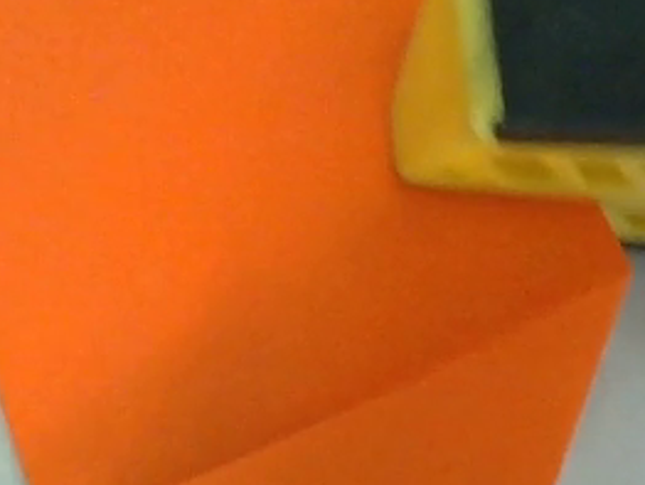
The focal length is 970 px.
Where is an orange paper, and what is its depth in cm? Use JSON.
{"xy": [294, 375], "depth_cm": 15.5}
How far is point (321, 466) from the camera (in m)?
0.151
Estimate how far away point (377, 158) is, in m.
0.163
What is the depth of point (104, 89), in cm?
15.5
